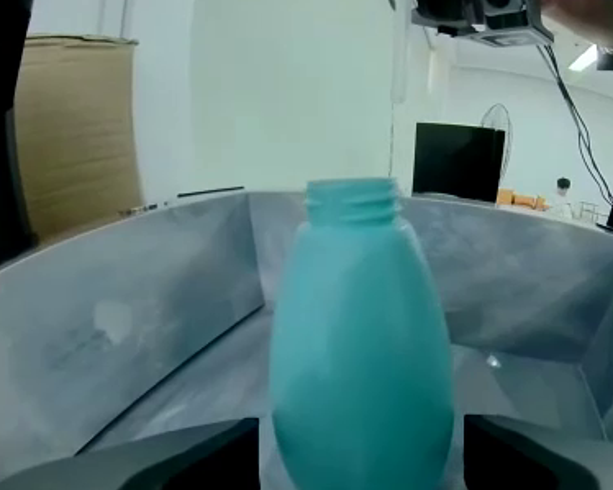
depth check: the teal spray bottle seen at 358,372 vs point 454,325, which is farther point 454,325
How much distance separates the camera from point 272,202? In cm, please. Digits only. 25.9
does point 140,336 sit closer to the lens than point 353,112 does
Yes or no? yes
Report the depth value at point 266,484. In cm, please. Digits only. 10.7
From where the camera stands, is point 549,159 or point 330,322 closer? point 330,322
